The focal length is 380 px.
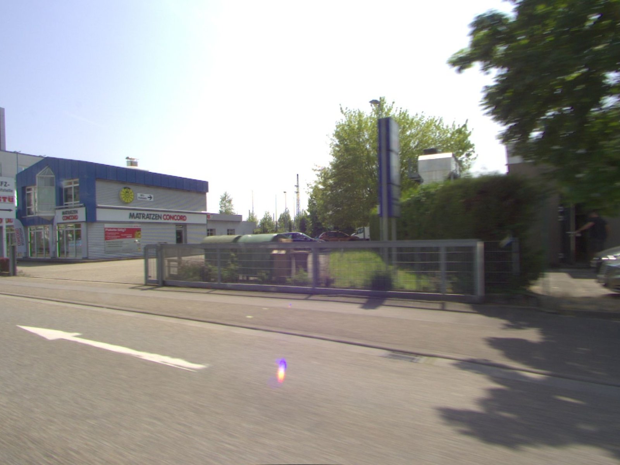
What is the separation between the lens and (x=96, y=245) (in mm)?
26124

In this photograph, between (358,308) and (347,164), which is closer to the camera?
(358,308)

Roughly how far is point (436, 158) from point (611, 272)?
19.1 meters

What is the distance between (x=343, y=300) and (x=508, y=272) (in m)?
3.46

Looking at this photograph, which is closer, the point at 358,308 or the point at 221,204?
the point at 358,308

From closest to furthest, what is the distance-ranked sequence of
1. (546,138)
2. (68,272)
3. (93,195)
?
1. (546,138)
2. (68,272)
3. (93,195)

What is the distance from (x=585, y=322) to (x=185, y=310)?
7308 millimetres

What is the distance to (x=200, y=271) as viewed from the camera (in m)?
11.4

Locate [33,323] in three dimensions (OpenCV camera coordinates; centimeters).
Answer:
(-523, 165, 699)

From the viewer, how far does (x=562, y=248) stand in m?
13.6

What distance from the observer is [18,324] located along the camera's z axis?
7.02 m

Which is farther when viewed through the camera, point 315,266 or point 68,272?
point 68,272

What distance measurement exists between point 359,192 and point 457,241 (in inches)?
1037

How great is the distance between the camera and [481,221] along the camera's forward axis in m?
8.12

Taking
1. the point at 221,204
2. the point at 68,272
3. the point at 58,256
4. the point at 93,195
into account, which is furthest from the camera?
the point at 221,204

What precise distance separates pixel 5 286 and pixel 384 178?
41.9ft

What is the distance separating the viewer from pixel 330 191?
34.1 meters

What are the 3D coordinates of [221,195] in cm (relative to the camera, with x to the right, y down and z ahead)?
(-1796, -723, 7691)

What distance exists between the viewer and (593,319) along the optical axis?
648cm

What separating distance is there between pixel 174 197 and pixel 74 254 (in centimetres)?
893

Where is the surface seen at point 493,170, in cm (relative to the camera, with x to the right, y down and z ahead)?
(405, -132, 859)

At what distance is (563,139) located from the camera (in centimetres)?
800

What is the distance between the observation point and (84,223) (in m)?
25.7
